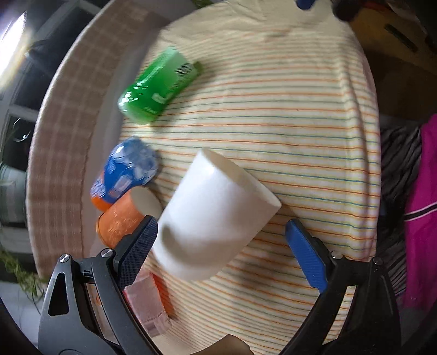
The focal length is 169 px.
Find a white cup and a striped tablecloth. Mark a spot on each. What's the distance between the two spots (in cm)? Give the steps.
White cup: pixel (213, 215), depth ≈ 9.6 cm
Striped tablecloth: pixel (300, 115), depth ≈ 14.1 cm
Offset in the image plane ≈ 11.4 cm
Depth offset = 14.1 − 9.6 = 4.5 cm
Total distance = √(offset in the image plane² + depth offset²) = √(11.4² + 4.5²) = 12.3 cm
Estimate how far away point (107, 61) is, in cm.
24.6
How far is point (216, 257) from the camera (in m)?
0.11
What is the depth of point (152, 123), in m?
0.25
